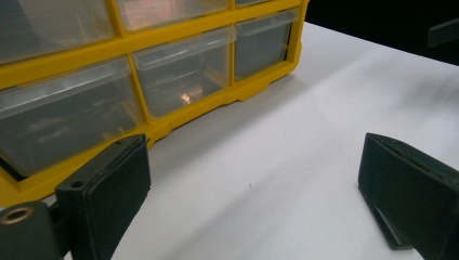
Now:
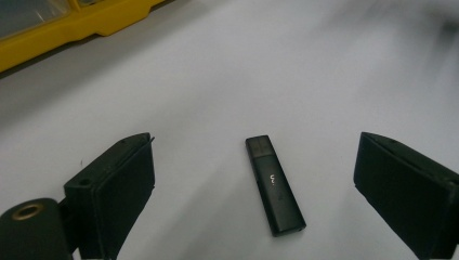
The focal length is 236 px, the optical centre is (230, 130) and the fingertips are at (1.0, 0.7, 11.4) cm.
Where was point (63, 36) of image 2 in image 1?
[222, 101]
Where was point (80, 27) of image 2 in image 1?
[232, 96]
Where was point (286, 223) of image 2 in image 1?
[401, 239]
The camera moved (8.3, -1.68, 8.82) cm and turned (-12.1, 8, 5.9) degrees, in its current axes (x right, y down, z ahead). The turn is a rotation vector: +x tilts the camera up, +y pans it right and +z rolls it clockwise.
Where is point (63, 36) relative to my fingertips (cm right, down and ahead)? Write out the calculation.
In image 1: (222, 101)
Lens distortion: small
With the camera's turn undone = (222, 101) rotated by (12.1, -8, -5.9) degrees = (181, 50)
Disparity in x = 181 - 63 = 118 px
Pixels from centre = 181 - 230 = -49 px
Depth = (focal length · move right - pixels from centre · move ahead) / disparity = (236 · 8.3 - (-49) · 8.82) / 118 = (1958.8 - (-432.18)) / 118 = 2390.98 / 118 = 20.3 cm
Right of the camera ≈ -14.5 cm
Down from the camera ≈ -8.2 cm
From the fingertips = (right, down, depth) - fingertips = (-14.5, -8.2, 20.3) - (1.0, 0.7, 11.4) = (-15.5, -8.9, 8.9) cm
Between the fingers? no
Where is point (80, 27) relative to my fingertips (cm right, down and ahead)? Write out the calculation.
In image 1: (232, 96)
Lens distortion: small
With the camera's turn undone = (232, 96) rotated by (12.1, -8, -5.9) degrees = (192, 44)
Disparity in x = 192 - 80 = 112 px
Pixels from centre = 192 - 230 = -38 px
Depth = (focal length · move right - pixels from centre · move ahead) / disparity = (236 · 8.3 - (-38) · 8.82) / 112 = (1958.8 - (-335.16)) / 112 = 2293.96 / 112 = 20.5 cm
Right of the camera = (x - centre x) · depth / focal length = (80 - 230) · 20.5 / 236 = -13.0 cm
Down from the camera = (y - centre y) · depth / focal length = (27 - 130) · 20.5 / 236 = -8.9 cm
From the fingertips = (right, down, depth) - fingertips = (-13.0, -8.9, 20.5) - (1.0, 0.7, 11.4) = (-14.0, -9.6, 9.1) cm
Between the fingers? no
